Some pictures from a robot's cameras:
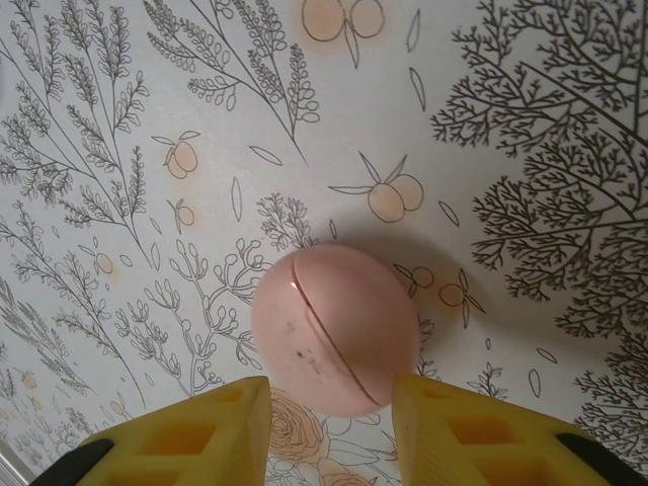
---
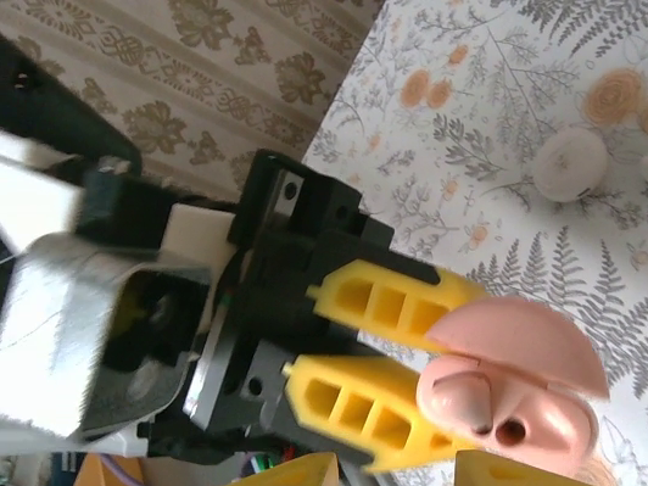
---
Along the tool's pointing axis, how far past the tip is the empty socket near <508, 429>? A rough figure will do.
around 3 cm
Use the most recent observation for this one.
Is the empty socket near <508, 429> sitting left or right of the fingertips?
right
